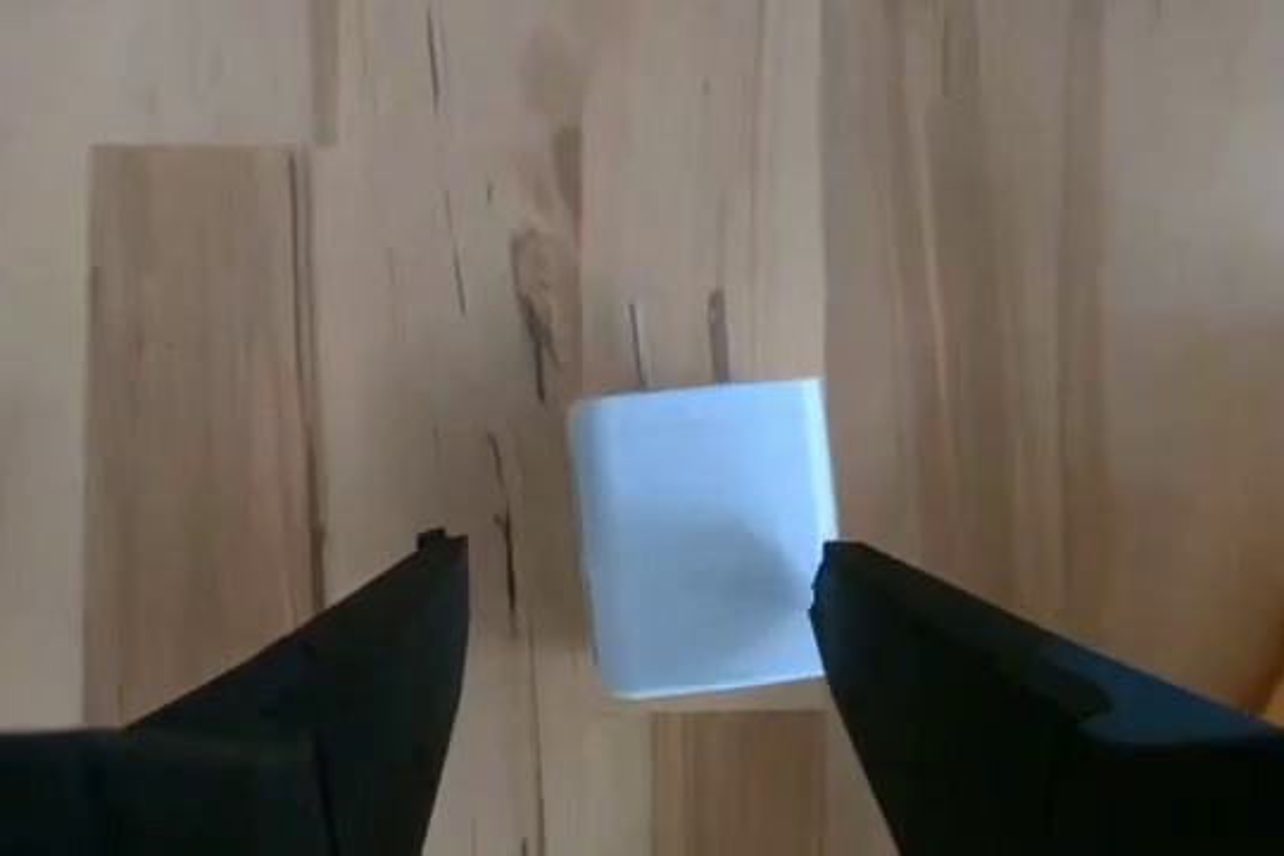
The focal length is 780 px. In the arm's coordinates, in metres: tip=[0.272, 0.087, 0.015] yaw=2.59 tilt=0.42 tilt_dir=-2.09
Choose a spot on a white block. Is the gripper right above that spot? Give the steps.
White block: pixel (709, 536)
Going straight down, the gripper lands at: (651, 560)
Gap right in the picture ≈ 0.008 m
Gap up in the picture ≈ 0.004 m
Picture right, in the arm's axes = (cos(yaw), sin(yaw)) = (cos(2.59), sin(2.59)) = (-0.852, 0.524)
Picture up, in the arm's axes = (-sin(yaw), cos(yaw)) = (-0.524, -0.852)
Move = gap right * picture right + gap up * picture up = 0.008 * (-0.852, 0.524) + 0.004 * (-0.524, -0.852) = (-0.009, 0.001) m
Target = tip + move = (0.272, 0.087) + (-0.009, 0.001) = (0.263, 0.088) m
Distance to move = sqrt((-0.009)^2 + 0.001^2) = 0.009 m
Lined up (within 0.02 m)? 0.009 < 0.02, so yes
